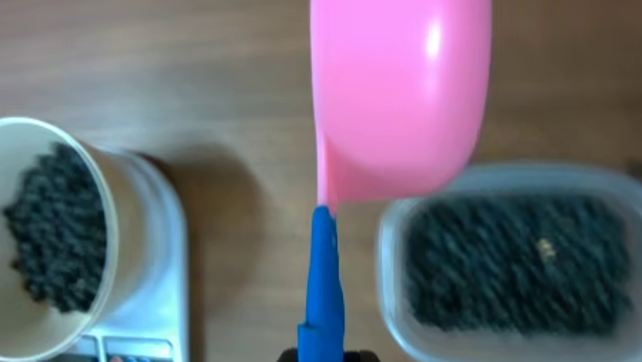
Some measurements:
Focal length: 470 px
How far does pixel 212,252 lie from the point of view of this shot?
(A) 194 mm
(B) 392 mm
B

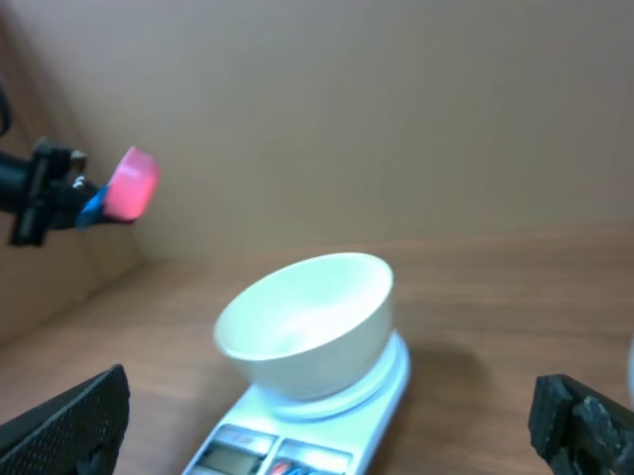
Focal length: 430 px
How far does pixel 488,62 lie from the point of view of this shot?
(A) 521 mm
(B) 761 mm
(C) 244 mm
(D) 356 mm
A

